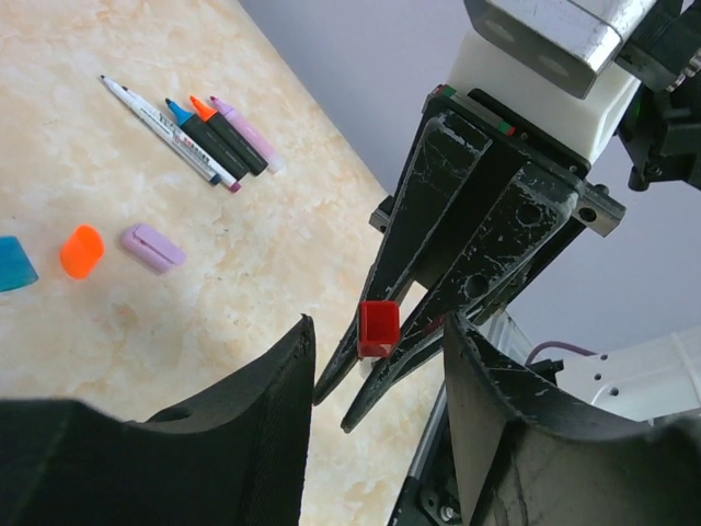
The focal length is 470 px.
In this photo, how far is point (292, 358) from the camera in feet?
0.35

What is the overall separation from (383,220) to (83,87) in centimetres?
33.0

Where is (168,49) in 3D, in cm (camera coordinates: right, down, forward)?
(-19.3, -22.6, 51.3)

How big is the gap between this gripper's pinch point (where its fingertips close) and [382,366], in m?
0.04

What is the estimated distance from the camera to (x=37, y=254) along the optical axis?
32.7 centimetres

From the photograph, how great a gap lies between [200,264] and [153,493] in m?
0.38

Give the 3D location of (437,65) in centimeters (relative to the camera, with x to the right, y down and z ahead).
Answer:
(12.2, -27.5, 65.0)

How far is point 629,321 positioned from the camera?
696 mm

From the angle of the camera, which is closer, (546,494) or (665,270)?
(546,494)

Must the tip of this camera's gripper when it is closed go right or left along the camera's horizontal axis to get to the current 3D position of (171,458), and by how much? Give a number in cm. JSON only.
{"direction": "left", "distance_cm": 2.8}

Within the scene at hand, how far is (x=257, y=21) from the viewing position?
28.18 inches

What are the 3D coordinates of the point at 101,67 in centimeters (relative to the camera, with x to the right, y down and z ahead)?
(-22.4, -17.6, 44.0)

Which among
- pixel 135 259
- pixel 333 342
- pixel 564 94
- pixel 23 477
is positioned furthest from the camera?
pixel 333 342

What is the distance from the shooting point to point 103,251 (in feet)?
1.08

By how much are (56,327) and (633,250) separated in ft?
2.25

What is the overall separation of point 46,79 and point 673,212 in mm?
718

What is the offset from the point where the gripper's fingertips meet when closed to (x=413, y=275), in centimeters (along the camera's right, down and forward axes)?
(1.4, -1.4, 3.4)

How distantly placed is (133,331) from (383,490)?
0.26 metres

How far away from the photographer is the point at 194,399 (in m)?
0.09

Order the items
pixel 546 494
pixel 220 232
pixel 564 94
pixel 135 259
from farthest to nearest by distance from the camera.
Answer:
pixel 220 232
pixel 135 259
pixel 564 94
pixel 546 494

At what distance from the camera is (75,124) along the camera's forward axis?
393mm

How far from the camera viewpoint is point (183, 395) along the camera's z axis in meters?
0.35

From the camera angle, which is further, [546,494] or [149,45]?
[149,45]

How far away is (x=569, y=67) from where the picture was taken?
12.4cm

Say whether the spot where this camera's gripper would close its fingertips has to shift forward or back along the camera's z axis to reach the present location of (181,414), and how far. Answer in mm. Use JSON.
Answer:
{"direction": "back", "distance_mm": 73}

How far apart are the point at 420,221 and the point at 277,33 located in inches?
25.67

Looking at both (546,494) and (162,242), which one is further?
(162,242)
